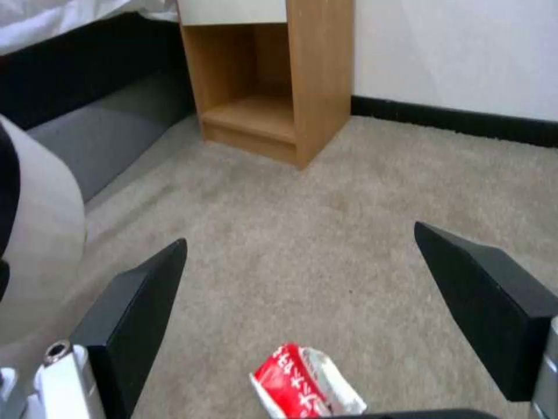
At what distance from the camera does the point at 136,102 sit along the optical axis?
0.907 metres

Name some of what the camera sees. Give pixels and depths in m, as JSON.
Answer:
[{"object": "packet", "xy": [305, 387], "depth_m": 0.362}]

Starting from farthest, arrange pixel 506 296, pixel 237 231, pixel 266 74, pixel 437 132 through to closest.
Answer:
pixel 266 74 > pixel 437 132 > pixel 237 231 > pixel 506 296

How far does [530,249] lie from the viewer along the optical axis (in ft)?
1.608

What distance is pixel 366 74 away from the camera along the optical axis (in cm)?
88.4

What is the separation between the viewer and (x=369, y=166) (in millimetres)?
733

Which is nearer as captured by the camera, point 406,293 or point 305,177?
point 406,293

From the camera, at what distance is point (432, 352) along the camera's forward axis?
0.393 metres

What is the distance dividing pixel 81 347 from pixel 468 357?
0.453 m

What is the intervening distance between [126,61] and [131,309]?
33.90 inches

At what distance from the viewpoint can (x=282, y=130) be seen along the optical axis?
775mm

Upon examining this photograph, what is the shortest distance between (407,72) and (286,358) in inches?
27.97

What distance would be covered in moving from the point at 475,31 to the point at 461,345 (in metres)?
0.594

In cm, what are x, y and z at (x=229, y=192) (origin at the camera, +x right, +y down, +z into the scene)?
(-12.5, -2.7, 72.9)

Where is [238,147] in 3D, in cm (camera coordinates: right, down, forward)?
(-12.4, -13.6, 88.7)

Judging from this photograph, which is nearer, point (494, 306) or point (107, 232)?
point (494, 306)

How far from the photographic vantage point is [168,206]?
717mm

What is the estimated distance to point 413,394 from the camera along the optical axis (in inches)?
14.18
